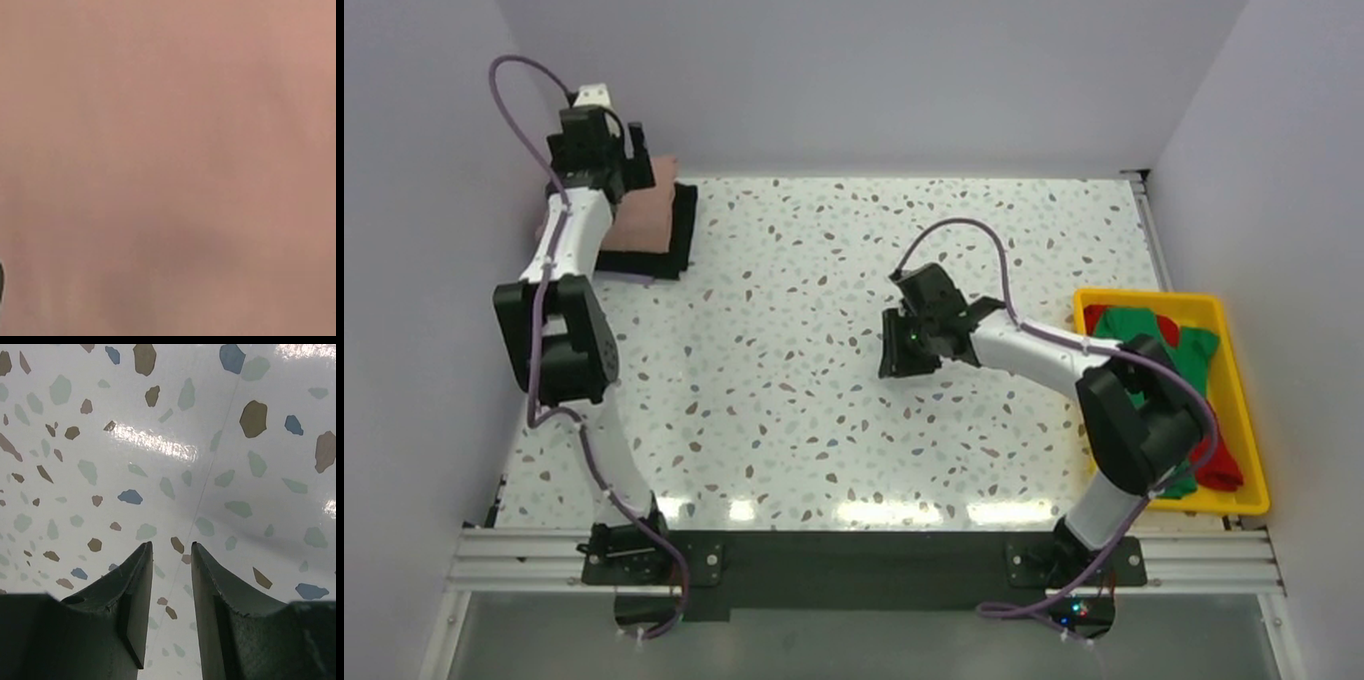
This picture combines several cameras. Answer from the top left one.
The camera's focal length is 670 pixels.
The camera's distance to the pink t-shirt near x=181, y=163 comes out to 262 millimetres.
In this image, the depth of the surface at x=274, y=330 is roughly 240 millimetres.
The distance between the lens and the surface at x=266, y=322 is 242 millimetres.
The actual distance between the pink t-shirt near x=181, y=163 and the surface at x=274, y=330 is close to 72 millimetres.
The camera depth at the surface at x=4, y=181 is 270 millimetres.
